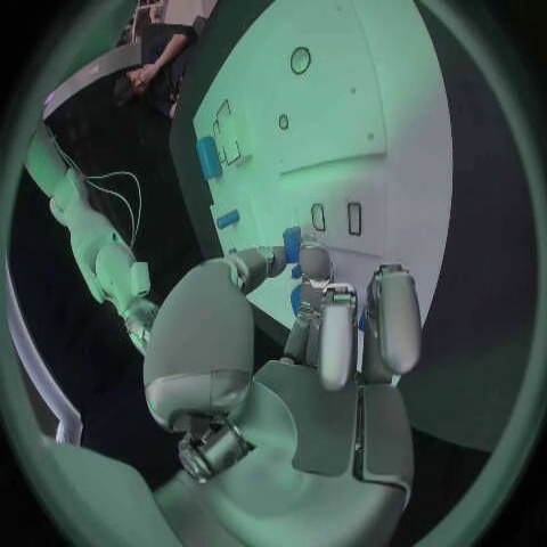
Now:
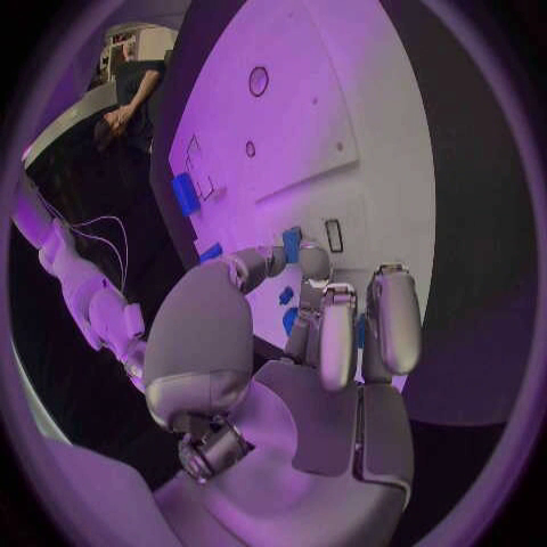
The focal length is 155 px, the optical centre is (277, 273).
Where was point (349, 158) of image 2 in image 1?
[377, 149]
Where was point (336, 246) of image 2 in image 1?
[355, 229]
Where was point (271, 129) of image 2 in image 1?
[307, 107]
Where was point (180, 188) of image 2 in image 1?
[203, 151]
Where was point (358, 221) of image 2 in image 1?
[379, 209]
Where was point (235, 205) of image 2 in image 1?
[259, 174]
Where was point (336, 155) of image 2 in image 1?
[366, 144]
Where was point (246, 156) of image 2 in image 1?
[279, 128]
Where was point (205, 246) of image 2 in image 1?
[222, 212]
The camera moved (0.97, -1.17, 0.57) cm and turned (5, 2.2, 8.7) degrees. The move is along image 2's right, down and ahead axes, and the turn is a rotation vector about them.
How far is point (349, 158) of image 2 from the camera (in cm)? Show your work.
In image 1: (377, 149)
Lens distortion: too large to triangulate
Depth by eye: about 8.6 cm
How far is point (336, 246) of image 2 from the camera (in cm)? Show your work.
In image 1: (355, 229)
Lens distortion: too large to triangulate
Depth by eye: about 12.3 cm
